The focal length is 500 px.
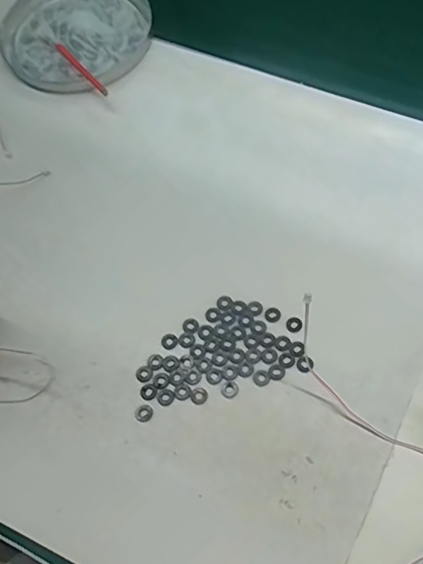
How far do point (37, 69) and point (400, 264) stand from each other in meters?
0.35

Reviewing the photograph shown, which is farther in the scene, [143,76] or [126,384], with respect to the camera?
[143,76]

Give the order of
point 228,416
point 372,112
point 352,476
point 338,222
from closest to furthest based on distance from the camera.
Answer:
point 352,476 < point 228,416 < point 338,222 < point 372,112

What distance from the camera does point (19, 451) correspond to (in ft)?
1.01

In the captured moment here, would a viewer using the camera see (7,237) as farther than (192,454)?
Yes

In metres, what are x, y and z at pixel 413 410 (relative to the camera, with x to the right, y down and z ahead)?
(0.123, 0.078, 0.288)

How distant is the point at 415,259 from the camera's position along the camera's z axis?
34.4 centimetres

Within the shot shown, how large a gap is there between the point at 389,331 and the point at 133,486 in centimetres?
18.7

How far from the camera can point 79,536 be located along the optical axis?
0.915 feet

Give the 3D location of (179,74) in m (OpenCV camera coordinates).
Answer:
(-0.024, -0.166, 0.430)

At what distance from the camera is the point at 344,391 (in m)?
0.30

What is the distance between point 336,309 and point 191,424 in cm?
12.2

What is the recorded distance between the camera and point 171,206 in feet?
1.24

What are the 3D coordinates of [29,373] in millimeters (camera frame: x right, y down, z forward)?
(-115, 59, 327)

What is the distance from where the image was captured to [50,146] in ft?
1.36

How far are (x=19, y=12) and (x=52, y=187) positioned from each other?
0.624 feet

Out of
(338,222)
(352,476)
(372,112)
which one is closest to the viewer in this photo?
(352,476)

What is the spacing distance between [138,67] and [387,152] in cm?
22.0

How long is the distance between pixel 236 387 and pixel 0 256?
200 mm

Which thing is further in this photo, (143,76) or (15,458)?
(143,76)

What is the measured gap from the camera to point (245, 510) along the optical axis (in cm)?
27.3

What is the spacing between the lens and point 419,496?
26.4cm

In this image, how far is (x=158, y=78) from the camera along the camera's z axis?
0.43m
